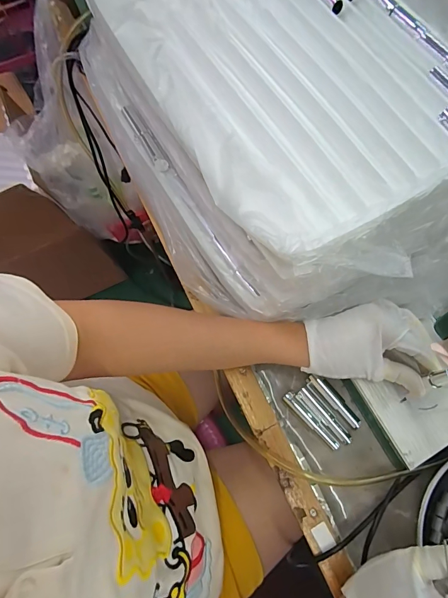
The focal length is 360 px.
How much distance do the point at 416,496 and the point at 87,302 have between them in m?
0.407

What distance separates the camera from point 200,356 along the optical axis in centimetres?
38.3

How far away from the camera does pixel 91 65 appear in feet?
1.589

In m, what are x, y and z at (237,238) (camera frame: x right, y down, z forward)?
(0.020, -0.060, 0.359)

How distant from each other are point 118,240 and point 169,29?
68.7 cm

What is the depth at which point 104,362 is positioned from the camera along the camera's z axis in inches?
15.32

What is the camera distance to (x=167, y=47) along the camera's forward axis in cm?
37.2

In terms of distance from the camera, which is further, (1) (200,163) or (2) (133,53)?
(2) (133,53)

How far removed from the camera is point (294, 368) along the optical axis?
42.8cm

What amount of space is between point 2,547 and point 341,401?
1.025 ft

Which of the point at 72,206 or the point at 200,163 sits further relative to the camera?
the point at 72,206

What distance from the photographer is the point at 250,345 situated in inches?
14.35

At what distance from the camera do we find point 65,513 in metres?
0.232

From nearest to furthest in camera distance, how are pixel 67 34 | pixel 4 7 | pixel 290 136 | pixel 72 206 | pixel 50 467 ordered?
pixel 50 467
pixel 290 136
pixel 67 34
pixel 72 206
pixel 4 7

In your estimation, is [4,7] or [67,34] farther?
[4,7]

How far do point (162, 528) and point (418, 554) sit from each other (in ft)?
0.760

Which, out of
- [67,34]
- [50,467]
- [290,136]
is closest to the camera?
[50,467]

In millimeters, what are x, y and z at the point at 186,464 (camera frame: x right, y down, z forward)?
(-36, 195, 432)

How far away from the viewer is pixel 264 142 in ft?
1.071

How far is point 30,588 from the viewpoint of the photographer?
0.200 metres

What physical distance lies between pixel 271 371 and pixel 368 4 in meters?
0.446

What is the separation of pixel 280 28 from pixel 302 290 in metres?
0.288

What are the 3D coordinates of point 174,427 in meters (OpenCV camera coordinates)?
(-0.054, 0.165, 0.473)
